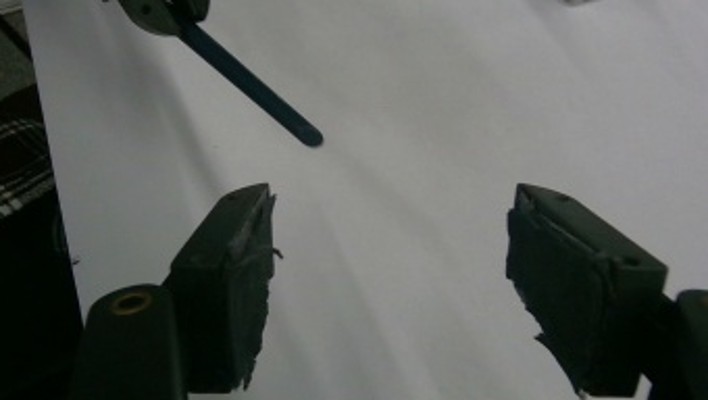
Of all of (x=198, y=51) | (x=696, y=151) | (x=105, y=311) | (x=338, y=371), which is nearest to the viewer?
(x=105, y=311)

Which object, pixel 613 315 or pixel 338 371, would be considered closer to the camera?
pixel 613 315

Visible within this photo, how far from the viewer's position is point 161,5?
0.14 metres

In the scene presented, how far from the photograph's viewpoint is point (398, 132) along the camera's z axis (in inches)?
8.45

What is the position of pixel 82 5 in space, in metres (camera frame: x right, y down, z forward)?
(-0.142, -0.102, 0.233)

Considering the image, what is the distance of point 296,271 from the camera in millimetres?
187

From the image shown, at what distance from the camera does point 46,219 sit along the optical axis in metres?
0.22

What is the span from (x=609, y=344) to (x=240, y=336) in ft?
0.19

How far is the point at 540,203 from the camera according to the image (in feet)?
0.29

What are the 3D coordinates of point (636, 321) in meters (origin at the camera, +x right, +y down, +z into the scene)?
(0.042, 0.018, 0.068)

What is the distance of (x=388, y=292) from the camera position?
186 mm

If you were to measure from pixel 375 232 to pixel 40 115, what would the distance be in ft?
0.71

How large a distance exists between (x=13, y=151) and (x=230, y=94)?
0.381 ft

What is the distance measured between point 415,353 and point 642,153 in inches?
5.78

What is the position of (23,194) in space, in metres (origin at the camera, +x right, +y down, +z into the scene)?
(-0.160, -0.003, 0.216)

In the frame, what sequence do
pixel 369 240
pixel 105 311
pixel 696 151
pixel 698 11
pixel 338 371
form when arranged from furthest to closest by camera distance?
pixel 698 11
pixel 696 151
pixel 369 240
pixel 338 371
pixel 105 311

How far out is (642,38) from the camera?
24.6 cm

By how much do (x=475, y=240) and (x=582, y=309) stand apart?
124mm

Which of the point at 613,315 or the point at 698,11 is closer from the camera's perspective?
the point at 613,315

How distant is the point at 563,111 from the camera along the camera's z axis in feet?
0.74

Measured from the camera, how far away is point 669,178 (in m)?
0.21

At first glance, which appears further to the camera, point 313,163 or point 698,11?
point 698,11

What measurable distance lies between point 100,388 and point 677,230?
0.759 feet
